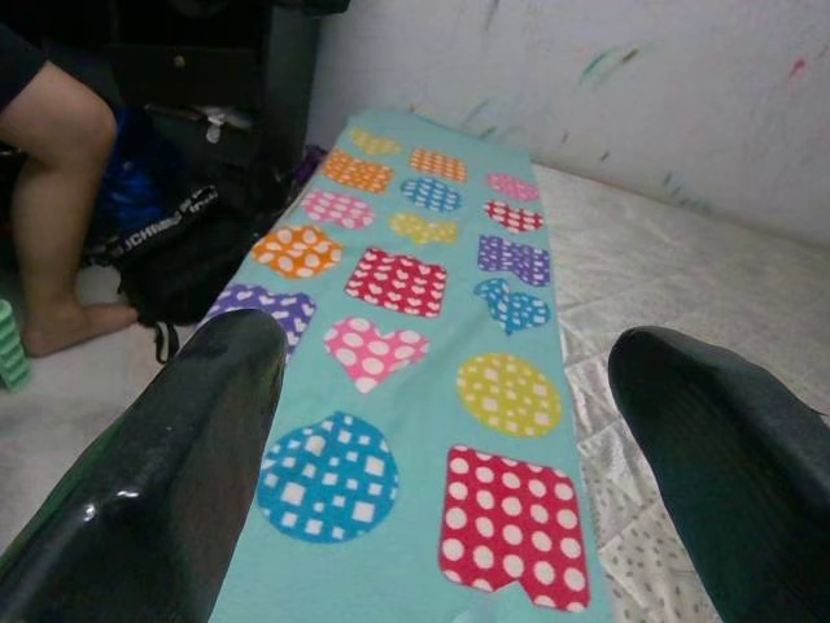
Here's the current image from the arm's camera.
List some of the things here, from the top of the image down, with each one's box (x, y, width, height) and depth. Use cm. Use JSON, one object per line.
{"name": "teal patterned towel", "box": [209, 112, 402, 511], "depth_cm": 50.8}
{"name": "green plastic object", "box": [0, 300, 30, 92], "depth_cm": 87.9}

